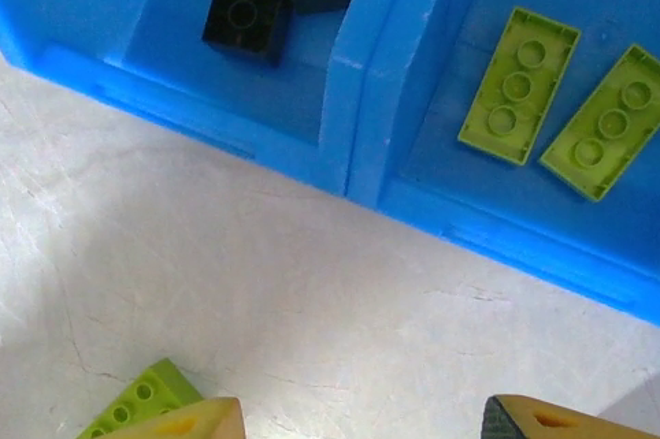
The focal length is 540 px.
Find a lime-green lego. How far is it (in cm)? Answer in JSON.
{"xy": [536, 44], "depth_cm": 24.0}
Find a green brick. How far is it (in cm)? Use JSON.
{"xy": [159, 391], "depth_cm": 25.2}
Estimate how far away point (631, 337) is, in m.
0.247
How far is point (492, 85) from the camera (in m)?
0.244
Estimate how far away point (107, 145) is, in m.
0.275
